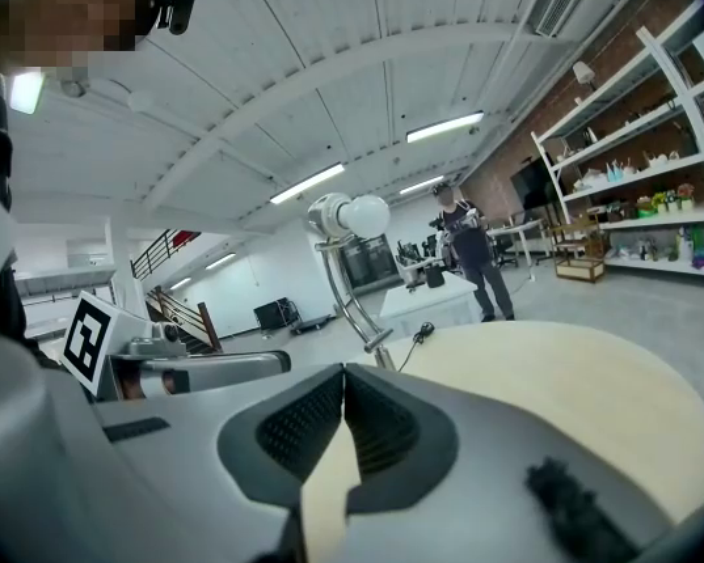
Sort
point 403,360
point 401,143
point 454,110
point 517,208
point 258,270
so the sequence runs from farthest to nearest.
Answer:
point 258,270
point 517,208
point 401,143
point 454,110
point 403,360

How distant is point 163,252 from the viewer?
427.8 centimetres

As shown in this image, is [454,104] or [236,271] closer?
[454,104]

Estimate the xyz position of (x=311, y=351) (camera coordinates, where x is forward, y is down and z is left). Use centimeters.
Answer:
(329.2, 121.6, 69.5)

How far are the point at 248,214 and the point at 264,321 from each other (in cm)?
267.9

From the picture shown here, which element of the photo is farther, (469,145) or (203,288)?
(203,288)

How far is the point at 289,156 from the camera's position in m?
2.436

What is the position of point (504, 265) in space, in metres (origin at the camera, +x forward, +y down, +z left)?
(3.750, -0.318, -3.357)

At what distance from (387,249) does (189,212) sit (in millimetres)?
4295

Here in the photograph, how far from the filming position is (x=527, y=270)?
2.859 metres

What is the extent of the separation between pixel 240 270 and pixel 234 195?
8.374 ft

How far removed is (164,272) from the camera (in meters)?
4.242

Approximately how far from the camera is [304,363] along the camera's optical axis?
2895mm

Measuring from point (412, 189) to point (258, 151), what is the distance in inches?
148.40

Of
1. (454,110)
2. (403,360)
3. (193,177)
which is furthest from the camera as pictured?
(454,110)

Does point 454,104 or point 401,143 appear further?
point 401,143

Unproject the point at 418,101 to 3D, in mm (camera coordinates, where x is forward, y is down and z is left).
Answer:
(2006, -2429, -929)

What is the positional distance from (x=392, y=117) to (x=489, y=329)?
2.998 metres

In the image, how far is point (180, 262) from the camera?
4.151 m

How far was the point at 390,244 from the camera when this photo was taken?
494.8 cm

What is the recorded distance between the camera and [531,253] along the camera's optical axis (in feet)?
11.125

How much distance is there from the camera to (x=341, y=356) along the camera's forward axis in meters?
2.734

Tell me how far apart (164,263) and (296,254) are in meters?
3.877
